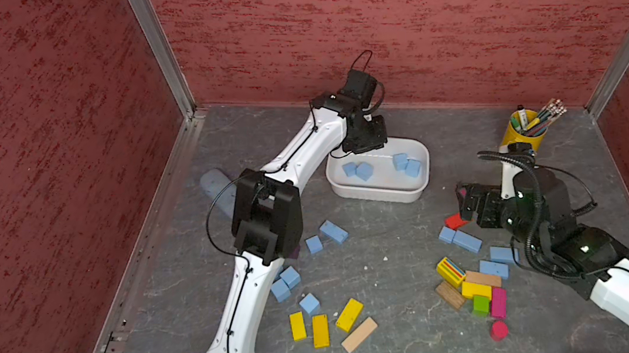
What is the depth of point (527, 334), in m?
0.844
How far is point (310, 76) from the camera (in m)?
1.168
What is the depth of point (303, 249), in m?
0.950
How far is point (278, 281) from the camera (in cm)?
87.7
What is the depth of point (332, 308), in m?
0.869
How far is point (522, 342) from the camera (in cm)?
83.3
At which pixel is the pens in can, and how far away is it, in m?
(536, 125), 1.016 m
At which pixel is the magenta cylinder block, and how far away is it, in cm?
(499, 331), 82.8 cm
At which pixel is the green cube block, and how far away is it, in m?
(480, 307), 0.846 m
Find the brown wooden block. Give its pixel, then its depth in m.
(444, 288), 0.886 m
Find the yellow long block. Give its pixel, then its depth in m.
(349, 316), 0.850 m
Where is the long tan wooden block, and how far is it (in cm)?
(353, 340), 82.1 cm
